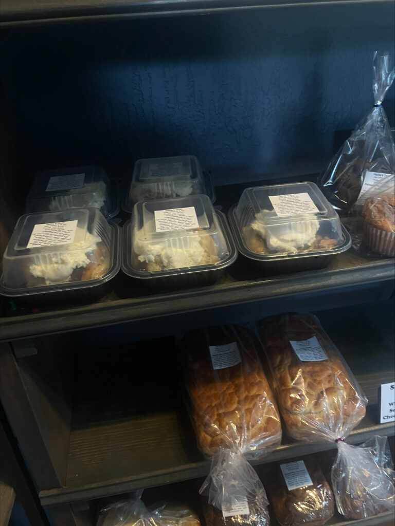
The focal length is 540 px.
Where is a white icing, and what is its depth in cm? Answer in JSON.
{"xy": [169, 250], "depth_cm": 68.1}
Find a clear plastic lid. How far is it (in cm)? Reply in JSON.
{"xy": [287, 220], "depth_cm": 70.7}
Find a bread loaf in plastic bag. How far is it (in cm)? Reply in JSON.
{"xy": [230, 416], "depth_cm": 80.2}
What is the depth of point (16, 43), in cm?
75.1
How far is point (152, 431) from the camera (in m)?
0.871
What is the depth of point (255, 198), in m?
0.756
